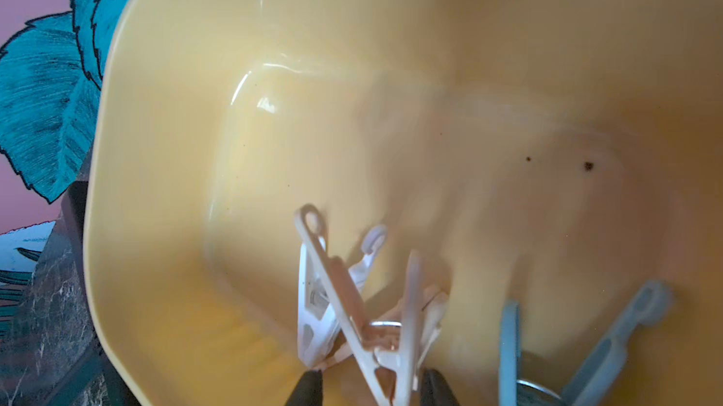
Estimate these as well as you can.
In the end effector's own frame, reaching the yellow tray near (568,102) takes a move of 2 inches right, 3 inches up and 2 inches forward.
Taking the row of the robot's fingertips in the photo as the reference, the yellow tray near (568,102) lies above it.
